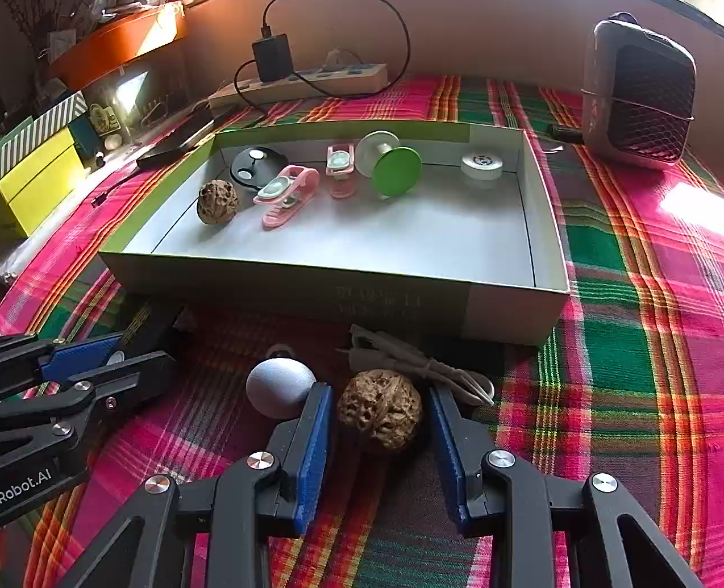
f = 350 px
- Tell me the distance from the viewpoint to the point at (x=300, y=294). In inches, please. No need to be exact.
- 6 inches
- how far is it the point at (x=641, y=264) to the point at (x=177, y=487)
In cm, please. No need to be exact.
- 24 centimetres
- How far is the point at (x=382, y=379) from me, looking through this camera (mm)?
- 113 millimetres
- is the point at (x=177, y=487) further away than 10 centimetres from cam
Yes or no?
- No
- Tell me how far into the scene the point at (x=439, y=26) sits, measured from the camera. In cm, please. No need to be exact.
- 39 centimetres
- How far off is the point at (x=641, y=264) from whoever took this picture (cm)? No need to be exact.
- 16 centimetres
